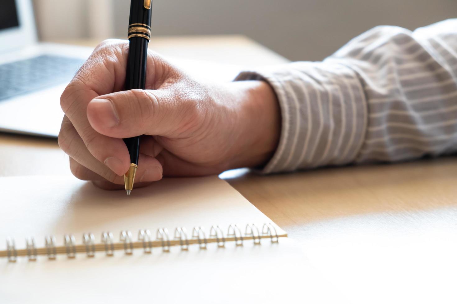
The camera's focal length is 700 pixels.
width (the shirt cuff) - 6.8 cm
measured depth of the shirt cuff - 44.3 cm
